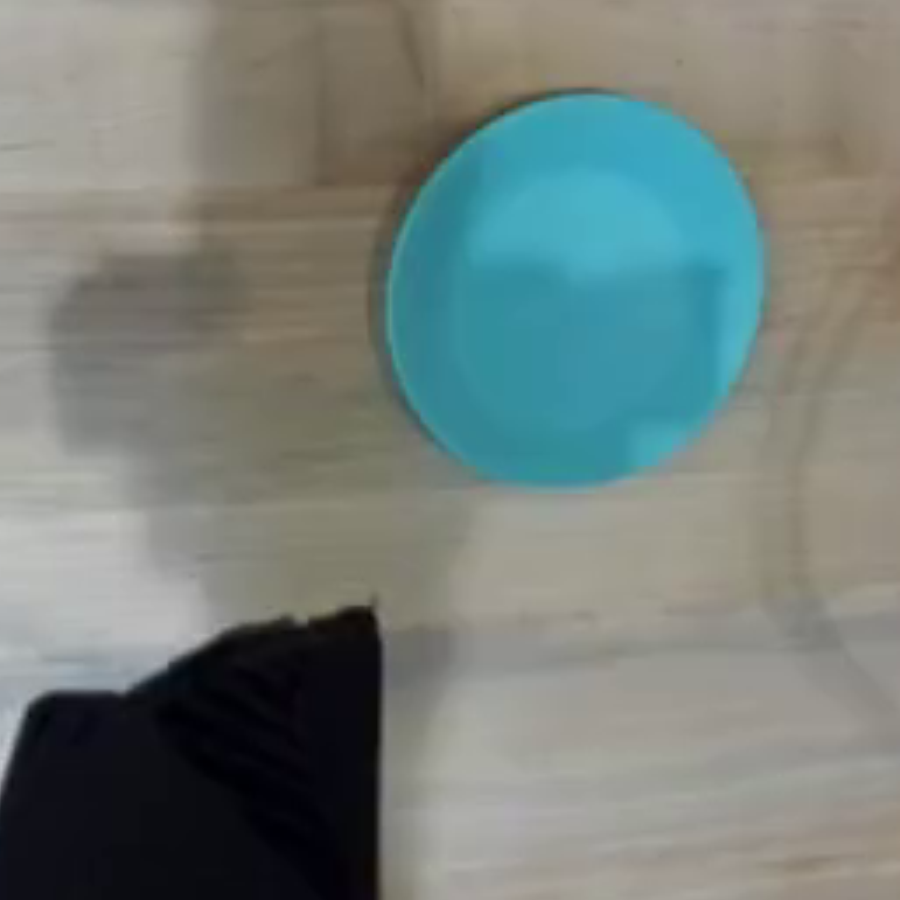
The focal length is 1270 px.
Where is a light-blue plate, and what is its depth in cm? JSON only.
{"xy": [576, 278], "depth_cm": 37.4}
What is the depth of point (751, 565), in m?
0.427
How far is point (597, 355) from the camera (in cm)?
38.4
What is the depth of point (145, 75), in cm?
33.7
